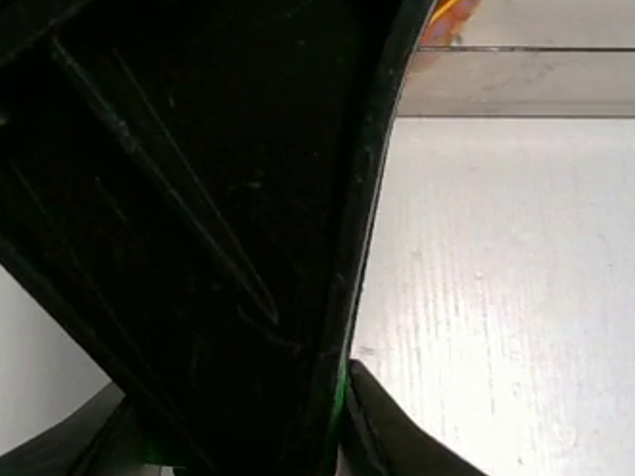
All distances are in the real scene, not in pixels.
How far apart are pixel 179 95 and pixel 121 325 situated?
3.3 cm

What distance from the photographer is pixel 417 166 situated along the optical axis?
0.35m

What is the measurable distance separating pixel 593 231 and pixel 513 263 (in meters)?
0.04

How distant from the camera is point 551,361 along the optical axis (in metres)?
0.32

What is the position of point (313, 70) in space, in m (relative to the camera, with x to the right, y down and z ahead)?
(-0.001, -0.021, 0.098)

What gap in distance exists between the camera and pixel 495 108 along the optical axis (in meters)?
0.36

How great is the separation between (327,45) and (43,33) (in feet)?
0.11

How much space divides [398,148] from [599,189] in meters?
0.09

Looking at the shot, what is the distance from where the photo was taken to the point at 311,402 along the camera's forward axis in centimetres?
10.9

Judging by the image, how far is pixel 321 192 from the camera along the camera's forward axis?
4.01 inches

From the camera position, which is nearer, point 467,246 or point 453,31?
point 467,246

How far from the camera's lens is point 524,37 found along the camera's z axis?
1.215ft

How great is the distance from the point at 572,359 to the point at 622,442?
0.04 meters

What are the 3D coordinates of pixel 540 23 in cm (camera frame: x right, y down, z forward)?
(10.6, -10.2, 37.3)

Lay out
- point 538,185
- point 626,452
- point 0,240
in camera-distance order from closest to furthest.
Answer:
1. point 0,240
2. point 626,452
3. point 538,185

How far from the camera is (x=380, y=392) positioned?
0.12m

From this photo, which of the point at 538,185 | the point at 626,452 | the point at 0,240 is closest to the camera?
the point at 0,240

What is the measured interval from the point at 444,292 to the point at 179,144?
24.7 centimetres

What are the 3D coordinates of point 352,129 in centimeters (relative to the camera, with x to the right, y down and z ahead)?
(0.4, -1.4, 9.9)

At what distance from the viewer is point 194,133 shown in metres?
0.10

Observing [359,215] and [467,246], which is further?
[467,246]

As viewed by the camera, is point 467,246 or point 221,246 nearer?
point 221,246

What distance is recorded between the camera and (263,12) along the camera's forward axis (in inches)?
3.78
